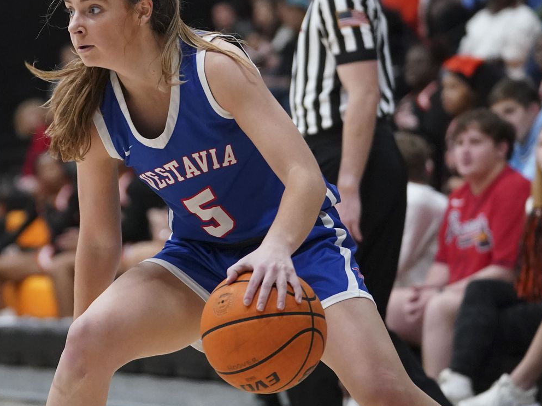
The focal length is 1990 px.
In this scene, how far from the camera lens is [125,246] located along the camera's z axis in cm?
1258

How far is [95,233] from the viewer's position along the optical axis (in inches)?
222

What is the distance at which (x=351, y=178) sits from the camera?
639 centimetres

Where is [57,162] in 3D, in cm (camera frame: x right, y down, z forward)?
(-151, -28, 1403)

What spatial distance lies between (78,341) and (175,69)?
30.2 inches

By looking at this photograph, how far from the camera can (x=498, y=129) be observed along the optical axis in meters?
9.20

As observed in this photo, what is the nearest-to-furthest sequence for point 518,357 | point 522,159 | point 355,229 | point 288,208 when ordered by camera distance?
point 288,208 → point 355,229 → point 518,357 → point 522,159

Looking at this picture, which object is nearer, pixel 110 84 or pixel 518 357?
pixel 110 84

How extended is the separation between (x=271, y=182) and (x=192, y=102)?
1.20 feet

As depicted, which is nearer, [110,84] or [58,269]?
[110,84]

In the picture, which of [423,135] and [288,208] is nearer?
[288,208]

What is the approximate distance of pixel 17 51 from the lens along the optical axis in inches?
955

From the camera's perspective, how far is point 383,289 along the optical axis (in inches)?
262

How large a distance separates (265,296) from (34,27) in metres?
19.9

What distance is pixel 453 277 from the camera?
30.1 ft

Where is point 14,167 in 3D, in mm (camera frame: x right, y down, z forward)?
(-2969, -408, 22980)

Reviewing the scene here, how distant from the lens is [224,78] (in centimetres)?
513

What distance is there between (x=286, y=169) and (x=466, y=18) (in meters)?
12.2

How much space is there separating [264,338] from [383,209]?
2.19 meters

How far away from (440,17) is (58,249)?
5029 mm

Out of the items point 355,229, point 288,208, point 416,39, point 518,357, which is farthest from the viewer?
point 416,39

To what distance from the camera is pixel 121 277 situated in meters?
5.35

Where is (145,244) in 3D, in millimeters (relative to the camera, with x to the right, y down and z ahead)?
(-756, 252, 11979)
